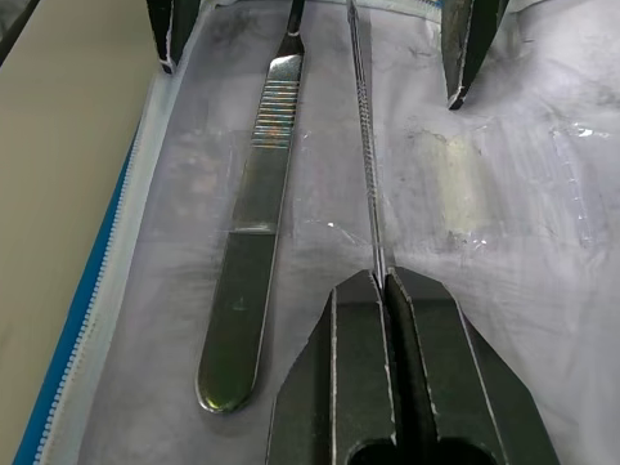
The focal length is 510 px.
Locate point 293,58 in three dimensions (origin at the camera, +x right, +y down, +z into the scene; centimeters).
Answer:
(-0.4, -4.9, 14.6)

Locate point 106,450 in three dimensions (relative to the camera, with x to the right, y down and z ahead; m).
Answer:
(-0.037, 0.040, 0.091)

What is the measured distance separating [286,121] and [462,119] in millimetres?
47

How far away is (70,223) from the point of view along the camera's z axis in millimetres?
122

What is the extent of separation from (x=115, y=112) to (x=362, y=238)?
3.15 inches

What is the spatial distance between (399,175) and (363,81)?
0.035 m

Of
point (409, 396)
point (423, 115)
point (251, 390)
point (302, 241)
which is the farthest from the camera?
point (423, 115)

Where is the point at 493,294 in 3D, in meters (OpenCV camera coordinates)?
(0.039, 0.013, 0.105)

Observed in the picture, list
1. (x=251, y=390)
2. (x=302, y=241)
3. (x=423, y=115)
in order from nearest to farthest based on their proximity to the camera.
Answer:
(x=251, y=390) < (x=302, y=241) < (x=423, y=115)

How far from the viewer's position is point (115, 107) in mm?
145

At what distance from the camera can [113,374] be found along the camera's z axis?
0.100m

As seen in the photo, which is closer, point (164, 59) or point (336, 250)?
point (336, 250)

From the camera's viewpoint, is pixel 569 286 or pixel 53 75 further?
pixel 53 75

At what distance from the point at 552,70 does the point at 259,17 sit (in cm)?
8.8

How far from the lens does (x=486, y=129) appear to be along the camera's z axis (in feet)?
0.434

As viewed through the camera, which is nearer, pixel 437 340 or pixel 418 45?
pixel 437 340

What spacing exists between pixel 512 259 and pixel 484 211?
14 millimetres

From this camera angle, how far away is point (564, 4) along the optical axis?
0.509 ft

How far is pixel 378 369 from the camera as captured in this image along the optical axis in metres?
0.063

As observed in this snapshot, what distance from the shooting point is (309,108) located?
0.136 metres

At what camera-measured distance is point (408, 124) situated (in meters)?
0.134

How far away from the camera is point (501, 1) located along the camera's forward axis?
128mm

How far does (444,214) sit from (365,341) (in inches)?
2.28
